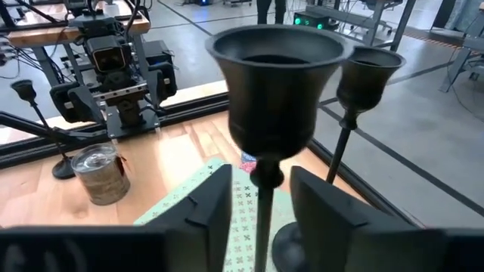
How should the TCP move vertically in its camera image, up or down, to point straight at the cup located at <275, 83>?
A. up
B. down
A
